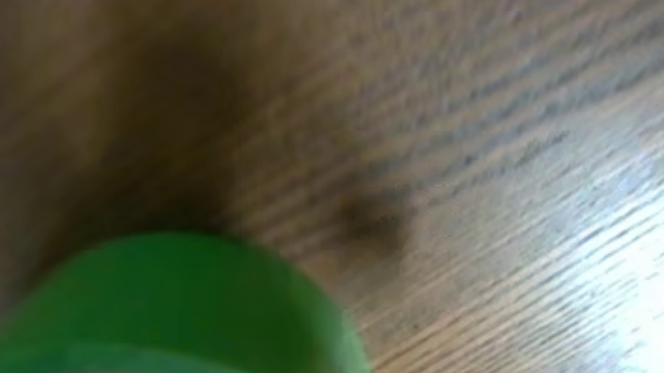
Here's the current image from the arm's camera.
Looking at this photo, what's the depth of pixel (133, 191) (millimetres)? Roughly is fine. Write numbers in words.

one hundred twenty-seven millimetres

How much distance separates the camera from pixel (422, 286) (millimetres)? Roughly is fine. Write numbers in words.

one hundred thirty-four millimetres

At what distance from the camera does pixel (470, 256) appear (millimetres)? Roughly is fine. Write numbers in words.

one hundred thirty-three millimetres

Pixel (398, 36) is how far from the camera (millimetres)? Roughly is fine. Write numbers in words.

one hundred twenty-one millimetres

What's the depth to pixel (644, 21) (millimetres)? Roughly is fine. Write numbers in words.

one hundred twenty-two millimetres

Report the depth value at pixel (271, 207). In millimetres, please. Roughly is fine. Write numbers in words.

one hundred twenty-nine millimetres

What distance is pixel (603, 288) from the camera at (millimetres)? Roughly is fine. Write numbers in words.

one hundred thirty-six millimetres

